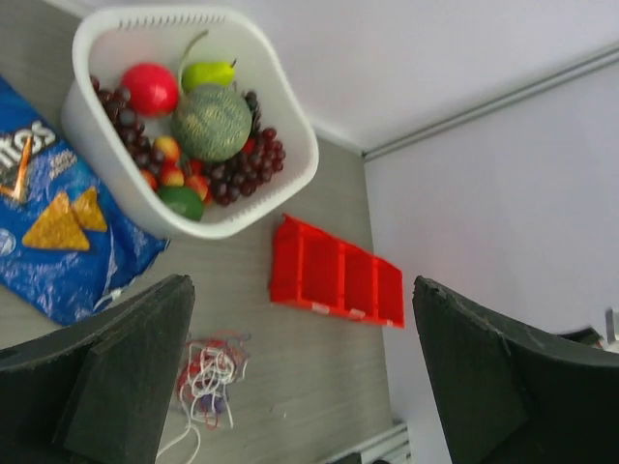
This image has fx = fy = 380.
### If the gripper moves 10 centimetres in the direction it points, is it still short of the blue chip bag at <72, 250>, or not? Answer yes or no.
yes

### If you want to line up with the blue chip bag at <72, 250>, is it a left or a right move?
left

